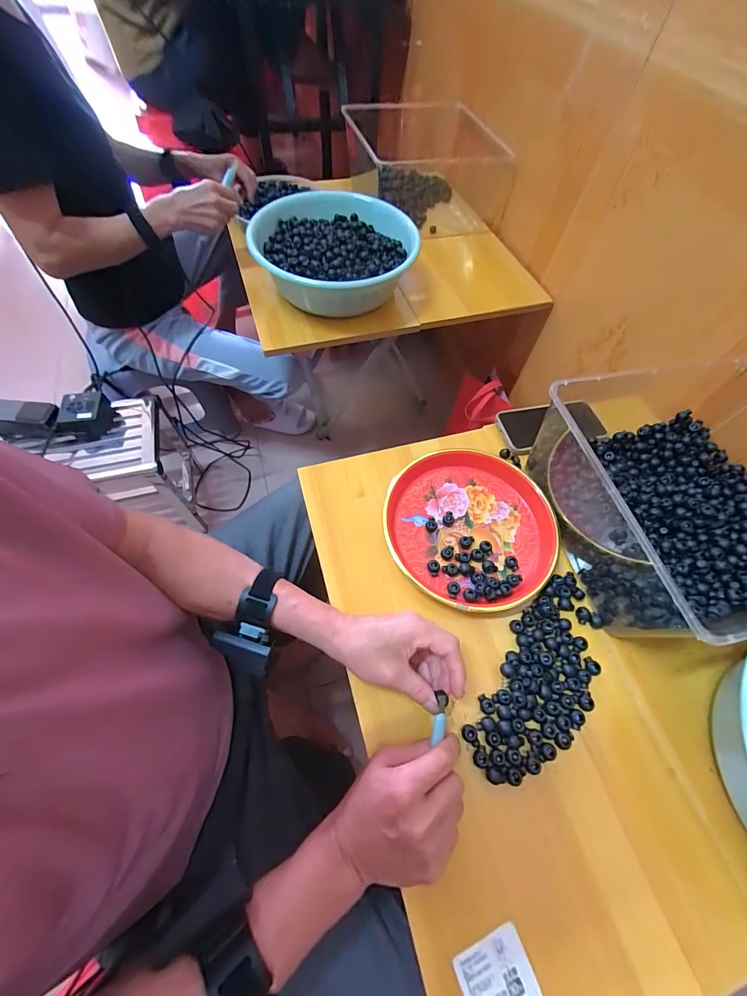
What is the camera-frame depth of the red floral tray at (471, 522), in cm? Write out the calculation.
Opposite edges: (383, 531), (558, 531)
Actual size across the view ≈ 23.8 cm
Apparent size = 558 − 383 = 175 px
Focal length ≈ 370 px
Depth = focal length × actual size / apparent size = 370 × 23.8 / 175 = 50.3 cm
